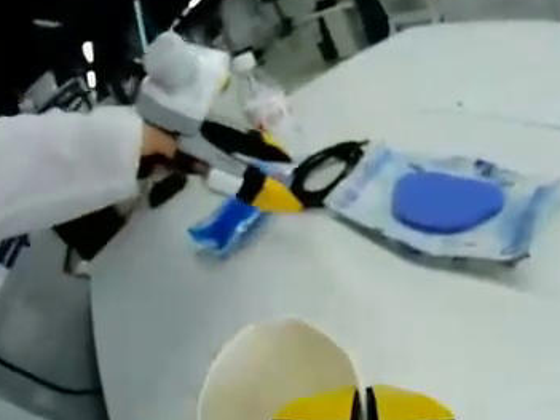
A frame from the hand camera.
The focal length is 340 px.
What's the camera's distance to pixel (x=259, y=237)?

39.5 cm

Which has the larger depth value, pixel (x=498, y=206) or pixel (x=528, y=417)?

pixel (x=498, y=206)

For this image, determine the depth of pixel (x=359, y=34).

368.3 cm

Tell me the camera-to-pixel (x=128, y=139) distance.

26.1 cm

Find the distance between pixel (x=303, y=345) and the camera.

12.6 cm

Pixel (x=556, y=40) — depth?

46.3 cm

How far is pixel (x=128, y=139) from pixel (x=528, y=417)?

34.2 cm

